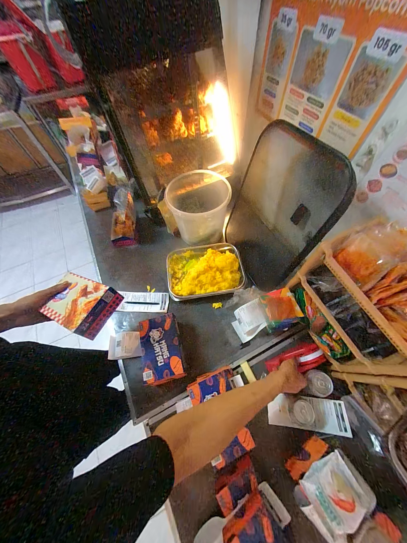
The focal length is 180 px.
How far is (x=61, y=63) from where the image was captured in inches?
56.67

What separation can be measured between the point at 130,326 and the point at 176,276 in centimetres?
24.9

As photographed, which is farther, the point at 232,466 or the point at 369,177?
the point at 232,466

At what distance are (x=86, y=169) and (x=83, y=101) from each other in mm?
757

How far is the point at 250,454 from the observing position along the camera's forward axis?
48.7 centimetres

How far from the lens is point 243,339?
2.028ft

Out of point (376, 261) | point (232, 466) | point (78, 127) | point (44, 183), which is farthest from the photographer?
point (44, 183)

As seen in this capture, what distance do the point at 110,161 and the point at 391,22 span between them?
1.10 meters

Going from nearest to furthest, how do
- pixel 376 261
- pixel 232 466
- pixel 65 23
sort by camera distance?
1. pixel 376 261
2. pixel 232 466
3. pixel 65 23

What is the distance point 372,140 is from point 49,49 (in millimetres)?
2368

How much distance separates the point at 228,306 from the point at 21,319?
0.56 m

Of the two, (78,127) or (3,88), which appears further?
(3,88)

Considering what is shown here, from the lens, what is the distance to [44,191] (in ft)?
7.06

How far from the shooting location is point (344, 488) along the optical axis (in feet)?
1.23

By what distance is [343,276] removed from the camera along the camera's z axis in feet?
1.33

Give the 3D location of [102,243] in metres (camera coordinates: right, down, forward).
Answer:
(-0.469, -0.129, 0.853)

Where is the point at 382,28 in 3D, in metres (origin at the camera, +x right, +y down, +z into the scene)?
(0.319, -0.432, 0.327)

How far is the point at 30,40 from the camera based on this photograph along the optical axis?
1.49 metres

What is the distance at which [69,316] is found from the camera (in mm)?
385

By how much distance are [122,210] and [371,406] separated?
1152 mm

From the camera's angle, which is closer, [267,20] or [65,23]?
[267,20]

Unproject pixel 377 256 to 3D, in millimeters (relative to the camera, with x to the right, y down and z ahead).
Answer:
(357, -30, 376)

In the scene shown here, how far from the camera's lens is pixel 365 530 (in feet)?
1.14
